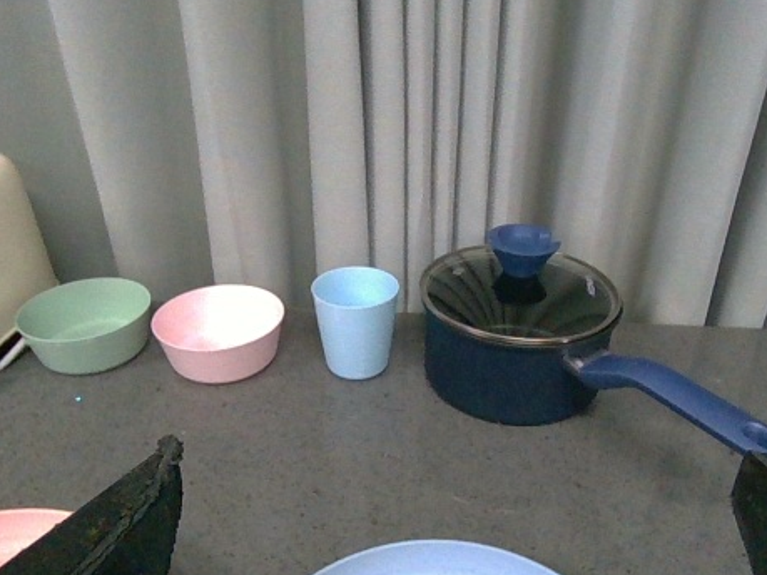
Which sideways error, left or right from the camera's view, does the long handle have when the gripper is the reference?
right
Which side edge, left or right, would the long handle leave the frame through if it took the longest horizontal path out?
left
